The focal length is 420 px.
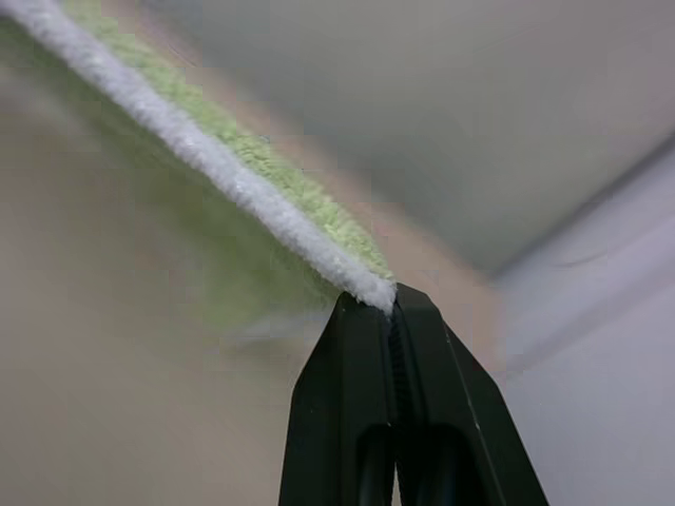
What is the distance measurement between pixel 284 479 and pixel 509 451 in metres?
0.032

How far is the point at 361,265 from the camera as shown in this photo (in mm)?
83

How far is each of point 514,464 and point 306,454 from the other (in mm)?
29

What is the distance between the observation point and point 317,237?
0.082m

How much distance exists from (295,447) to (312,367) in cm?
1.5

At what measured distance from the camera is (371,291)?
80mm

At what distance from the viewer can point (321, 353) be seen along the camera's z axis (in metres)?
0.073

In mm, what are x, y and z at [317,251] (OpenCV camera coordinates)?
(-3, 0, 81)

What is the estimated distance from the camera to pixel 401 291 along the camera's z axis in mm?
82

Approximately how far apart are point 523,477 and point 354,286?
0.133ft

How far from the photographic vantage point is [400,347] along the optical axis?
2.80 inches

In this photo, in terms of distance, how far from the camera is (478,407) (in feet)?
0.205

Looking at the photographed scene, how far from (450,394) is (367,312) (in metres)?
0.020

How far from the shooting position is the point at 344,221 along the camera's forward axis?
0.091 meters

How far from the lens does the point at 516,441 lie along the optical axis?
0.060 m

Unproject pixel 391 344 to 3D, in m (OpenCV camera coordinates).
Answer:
(0.011, 0.016, 0.075)

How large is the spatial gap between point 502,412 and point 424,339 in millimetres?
16

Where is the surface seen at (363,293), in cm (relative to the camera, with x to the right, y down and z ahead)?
(0.6, 0.8, 7.9)
